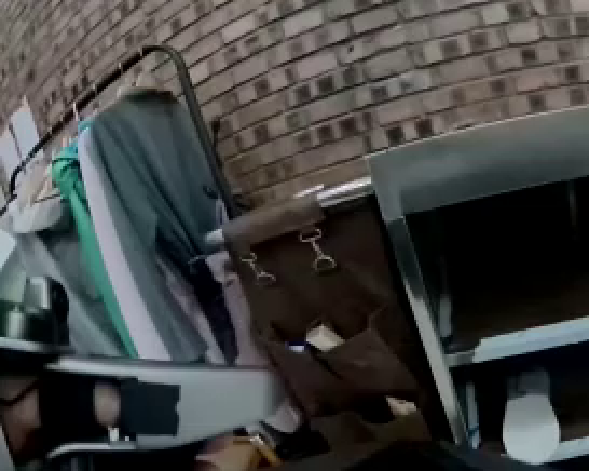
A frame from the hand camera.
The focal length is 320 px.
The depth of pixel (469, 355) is 16 inches.
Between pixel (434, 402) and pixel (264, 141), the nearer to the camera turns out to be pixel (434, 402).
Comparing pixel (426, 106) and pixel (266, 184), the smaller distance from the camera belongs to pixel (426, 106).
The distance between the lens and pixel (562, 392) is 20 inches.
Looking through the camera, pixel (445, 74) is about 28 inches away.
